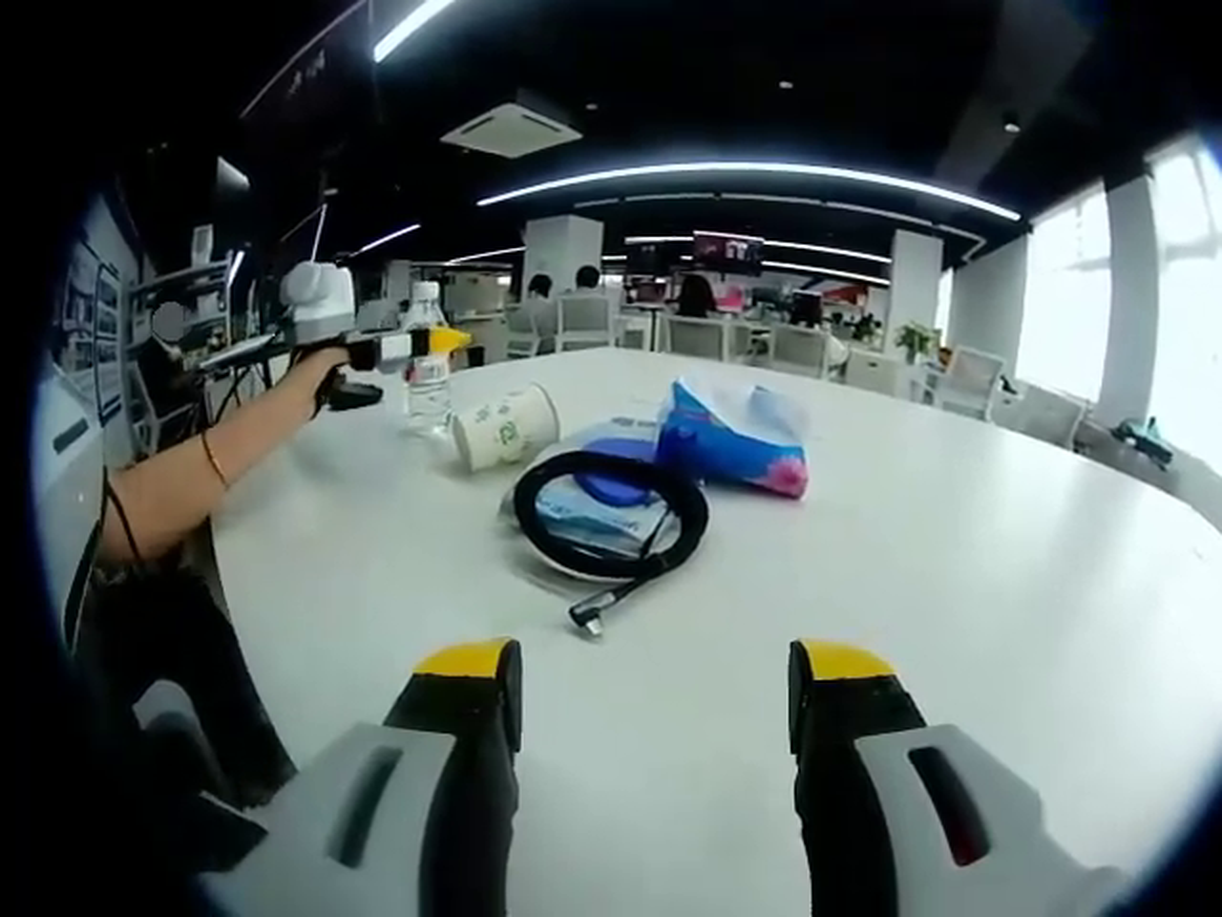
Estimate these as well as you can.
| the blue-and-white tissue pack seen at (722, 434) grip opening | 8.7 cm. |
| the blue-and-white tissue pack seen at (722, 434) longest dimension | 12.6 cm. |
| the white paper cup seen at (503, 430) ↔ the blue-and-white tissue pack seen at (722, 434) distance | 19.6 cm. |
